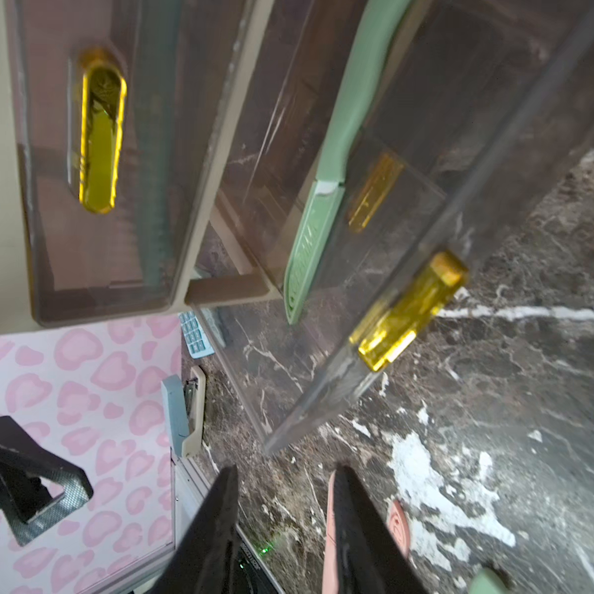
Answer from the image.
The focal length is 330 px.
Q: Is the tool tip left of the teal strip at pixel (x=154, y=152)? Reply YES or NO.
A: NO.
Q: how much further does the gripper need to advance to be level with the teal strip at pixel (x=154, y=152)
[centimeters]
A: 7.8 cm.
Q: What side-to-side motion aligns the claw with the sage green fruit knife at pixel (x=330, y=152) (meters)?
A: 0.023 m to the right.
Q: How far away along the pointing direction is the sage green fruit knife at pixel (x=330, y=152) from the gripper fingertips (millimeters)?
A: 125 mm.
